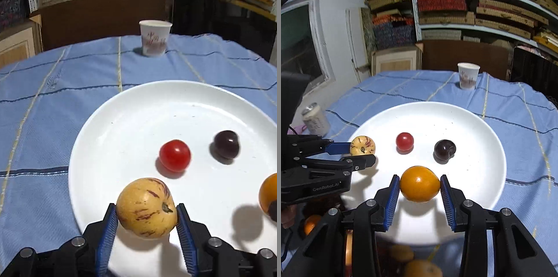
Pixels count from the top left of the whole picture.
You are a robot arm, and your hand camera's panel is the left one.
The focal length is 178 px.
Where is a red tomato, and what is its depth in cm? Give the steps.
Location: (175, 155)
Opposite edges: (163, 144), (187, 168)
Span in pixels = √((187 - 163)² + (168 - 144)²) = 34 px
Physical span ≈ 3.1 cm
Distance from the camera = focal length × physical span / span in pixels = 178 × 3.1 / 34 = 16.2 cm
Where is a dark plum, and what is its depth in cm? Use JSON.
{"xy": [227, 144], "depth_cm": 17.3}
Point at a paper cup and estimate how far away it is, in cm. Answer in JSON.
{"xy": [154, 38], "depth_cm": 31.1}
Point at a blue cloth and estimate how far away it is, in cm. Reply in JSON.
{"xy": [18, 136], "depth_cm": 20.5}
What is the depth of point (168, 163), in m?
0.160
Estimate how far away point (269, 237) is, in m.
0.137
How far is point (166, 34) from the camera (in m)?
0.312
